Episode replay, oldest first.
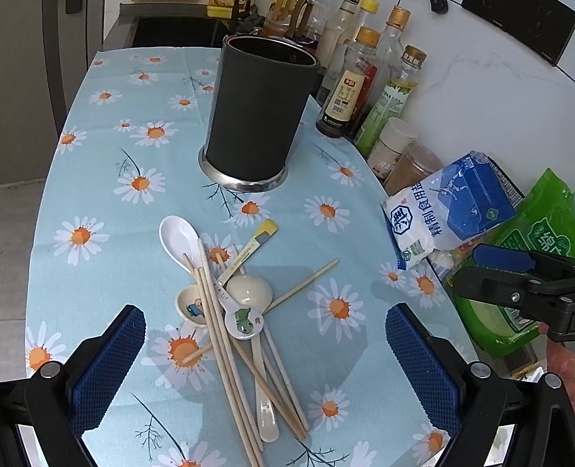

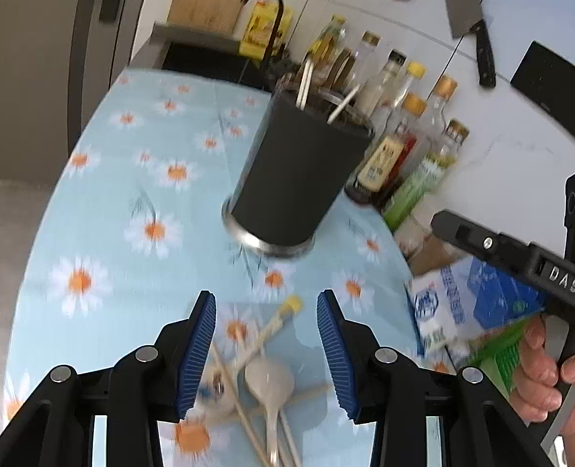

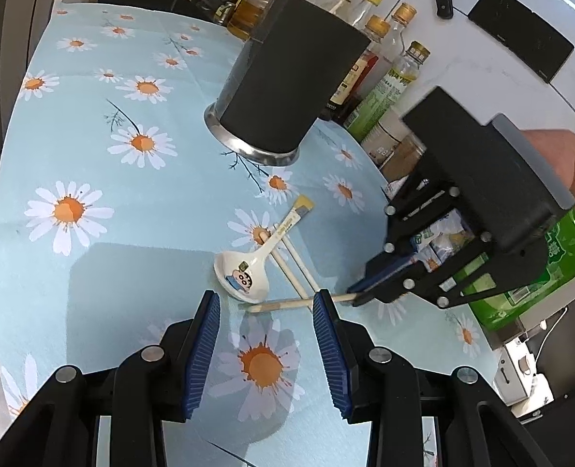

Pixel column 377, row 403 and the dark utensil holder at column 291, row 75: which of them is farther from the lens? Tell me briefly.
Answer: The dark utensil holder at column 291, row 75, it's more distant.
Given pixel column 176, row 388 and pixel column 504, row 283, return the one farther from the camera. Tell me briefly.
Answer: Pixel column 504, row 283 is further away.
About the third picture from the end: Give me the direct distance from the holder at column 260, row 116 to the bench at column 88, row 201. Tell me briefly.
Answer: About 0.215 meters, straight-line.
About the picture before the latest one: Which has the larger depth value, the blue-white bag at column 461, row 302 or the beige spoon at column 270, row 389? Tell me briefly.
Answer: Farther: the blue-white bag
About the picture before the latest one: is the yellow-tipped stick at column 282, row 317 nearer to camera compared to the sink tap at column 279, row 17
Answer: yep
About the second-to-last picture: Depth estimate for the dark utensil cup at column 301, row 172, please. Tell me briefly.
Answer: Its depth is about 0.266 meters.
